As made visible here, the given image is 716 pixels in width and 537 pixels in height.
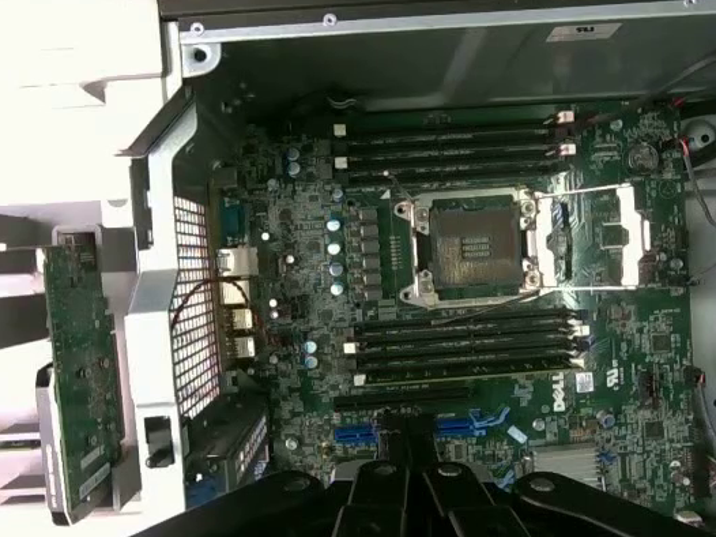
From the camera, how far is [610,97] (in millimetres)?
343

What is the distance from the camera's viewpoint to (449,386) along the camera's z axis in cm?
35.1

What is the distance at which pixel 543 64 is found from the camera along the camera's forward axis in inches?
11.03

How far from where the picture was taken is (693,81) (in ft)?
1.029

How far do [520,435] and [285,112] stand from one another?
0.849 ft

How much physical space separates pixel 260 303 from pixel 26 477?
201 millimetres

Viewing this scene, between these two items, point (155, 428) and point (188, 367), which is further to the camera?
point (188, 367)

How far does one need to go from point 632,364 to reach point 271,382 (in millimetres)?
240

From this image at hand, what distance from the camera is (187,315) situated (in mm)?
270

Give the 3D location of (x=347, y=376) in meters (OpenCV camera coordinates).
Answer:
(-0.006, 0.071, 0.352)

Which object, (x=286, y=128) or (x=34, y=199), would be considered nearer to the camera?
(x=286, y=128)

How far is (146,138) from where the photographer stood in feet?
0.692

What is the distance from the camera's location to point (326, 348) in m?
0.352

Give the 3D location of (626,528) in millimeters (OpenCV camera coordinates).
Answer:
(44, 43, 85)

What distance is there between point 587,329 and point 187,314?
238mm

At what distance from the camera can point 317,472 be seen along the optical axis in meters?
0.354

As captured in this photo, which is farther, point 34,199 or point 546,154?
point 34,199
